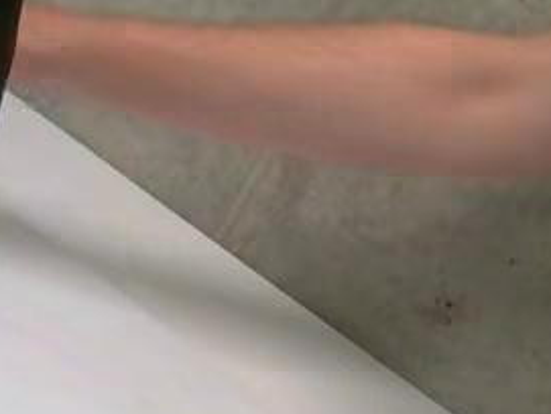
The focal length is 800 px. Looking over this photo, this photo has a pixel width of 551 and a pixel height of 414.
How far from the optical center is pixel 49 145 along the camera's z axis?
76.8cm

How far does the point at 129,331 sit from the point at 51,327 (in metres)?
0.055

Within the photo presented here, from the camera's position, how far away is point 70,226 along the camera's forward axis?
0.635 meters

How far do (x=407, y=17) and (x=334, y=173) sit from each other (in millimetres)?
147

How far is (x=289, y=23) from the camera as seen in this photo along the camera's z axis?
702mm

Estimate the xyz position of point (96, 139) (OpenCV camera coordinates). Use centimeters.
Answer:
(-17.0, -6.6, 80.1)

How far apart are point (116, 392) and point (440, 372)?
304mm

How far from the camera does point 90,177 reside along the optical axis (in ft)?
2.449

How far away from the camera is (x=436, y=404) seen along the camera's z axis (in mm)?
667

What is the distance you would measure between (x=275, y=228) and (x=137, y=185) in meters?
0.149

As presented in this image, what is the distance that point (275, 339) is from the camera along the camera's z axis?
0.634 m

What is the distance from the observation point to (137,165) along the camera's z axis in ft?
2.571

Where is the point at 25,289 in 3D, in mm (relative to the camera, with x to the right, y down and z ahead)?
(-156, 52, 528)

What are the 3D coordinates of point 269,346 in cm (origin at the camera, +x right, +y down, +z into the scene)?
(-0.3, 10.6, 61.7)

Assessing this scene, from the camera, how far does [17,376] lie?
447 mm

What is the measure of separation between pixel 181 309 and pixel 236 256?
0.151 meters

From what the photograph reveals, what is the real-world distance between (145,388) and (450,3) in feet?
1.249

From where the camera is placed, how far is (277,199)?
0.722 m
